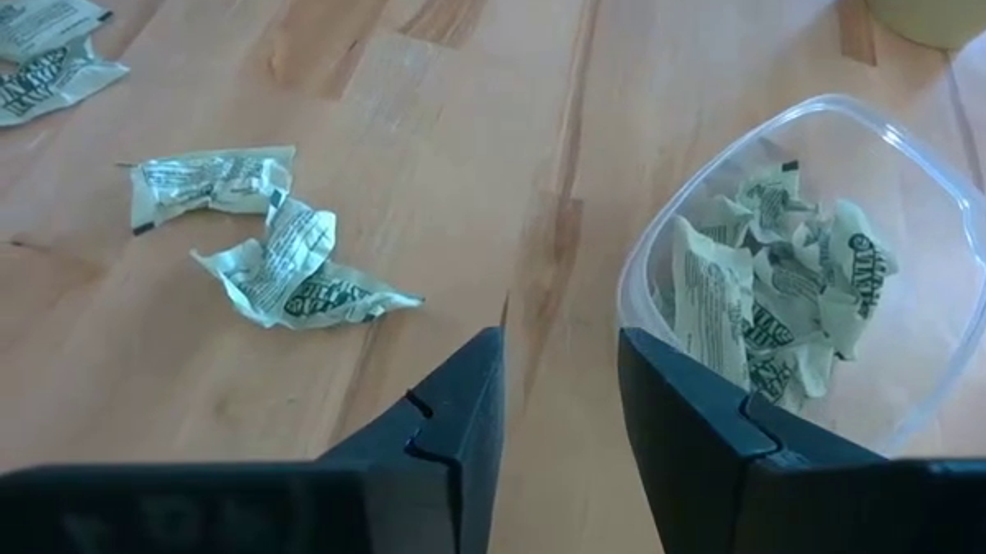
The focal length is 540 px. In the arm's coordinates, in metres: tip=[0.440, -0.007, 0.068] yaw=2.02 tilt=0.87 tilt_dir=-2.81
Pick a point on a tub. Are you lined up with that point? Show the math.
Tub: pixel (973, 285)
Where the gripper would land, going straight down: (522, 433)
Gap right in the picture ≈ 0.207 m
Gap up in the picture ≈ 0.072 m
Picture right, in the arm's axes = (cos(yaw), sin(yaw)) = (cos(2.02), sin(2.02)) = (-0.434, 0.901)
Picture up, in the arm's axes = (-sin(yaw), cos(yaw)) = (-0.901, -0.434)
Move = gap right · picture right + gap up · picture up = 0.207 · (-0.434, 0.901) + 0.072 · (-0.901, -0.434) = (-0.155, 0.155) m
Goal = tip + move = (0.440, -0.007) + (-0.155, 0.155) = (0.285, 0.148) m
Distance to move = √((-0.155)² + 0.155²) = 0.219 m
Lined up (within 0.02 m)? 0.219 ≥ 0.02, so no
